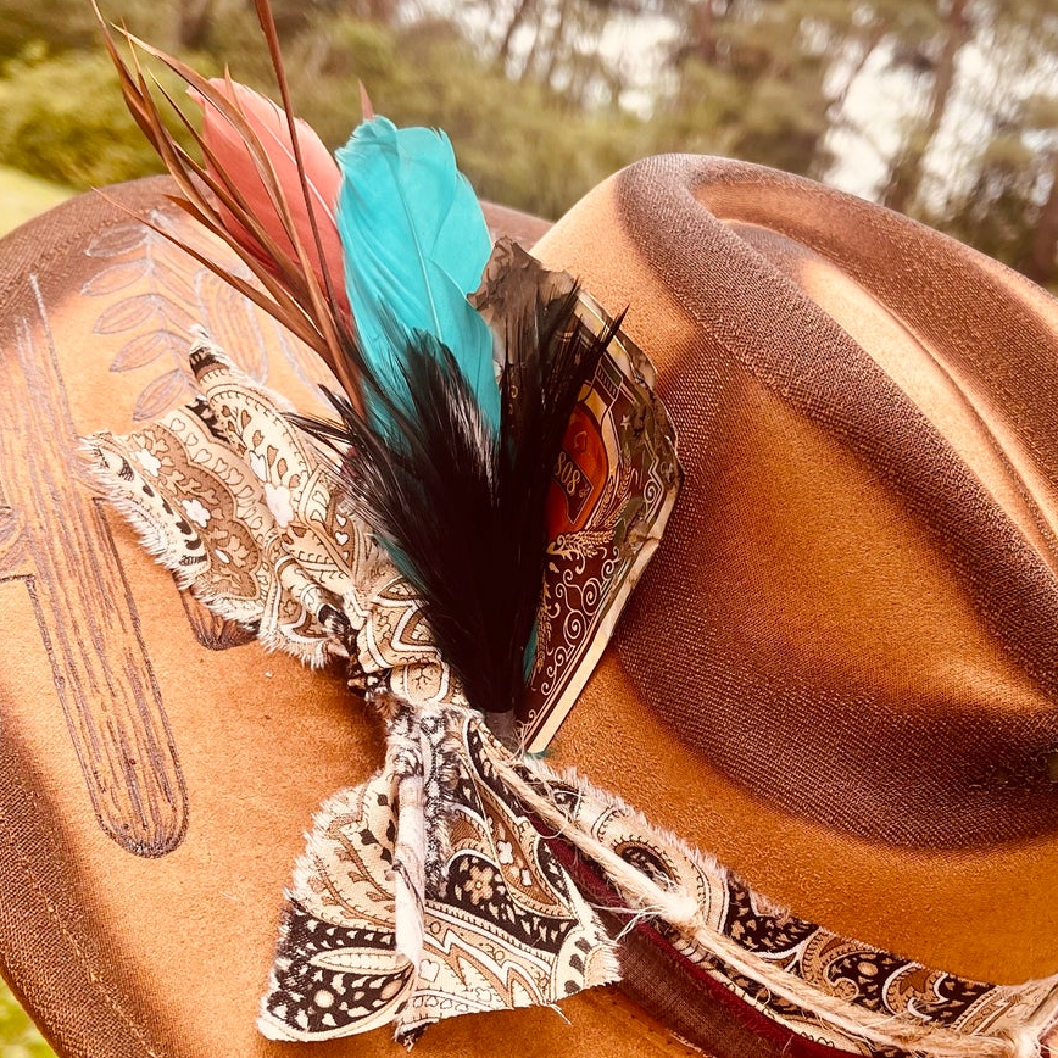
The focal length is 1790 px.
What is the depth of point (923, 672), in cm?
34.2
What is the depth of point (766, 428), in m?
0.347
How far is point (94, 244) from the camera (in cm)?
47.3
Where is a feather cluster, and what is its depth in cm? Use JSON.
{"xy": [394, 338], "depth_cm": 37.3}
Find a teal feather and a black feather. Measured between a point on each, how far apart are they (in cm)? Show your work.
Teal feather: at (413, 255), depth ≈ 37.1 cm
Black feather: at (477, 473), depth ≈ 36.9 cm
Difference across the image ≈ 4.7 cm
Depth difference = 37.1 − 36.9 = 0.2 cm
Distance = √(difference across the image² + depth difference²) = √(4.7² + 0.2²) = 4.7 cm
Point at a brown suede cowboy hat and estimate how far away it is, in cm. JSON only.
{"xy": [808, 758], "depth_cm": 34.9}
